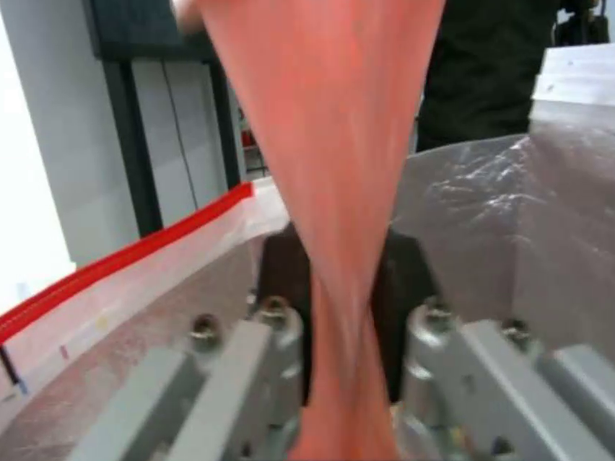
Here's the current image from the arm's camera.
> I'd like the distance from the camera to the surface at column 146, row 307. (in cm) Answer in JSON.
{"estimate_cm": 19.5}
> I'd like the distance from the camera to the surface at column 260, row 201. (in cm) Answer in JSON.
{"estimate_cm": 24.8}
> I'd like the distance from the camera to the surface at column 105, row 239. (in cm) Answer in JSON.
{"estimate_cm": 77.7}
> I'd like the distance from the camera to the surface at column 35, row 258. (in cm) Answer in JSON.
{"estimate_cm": 70.4}
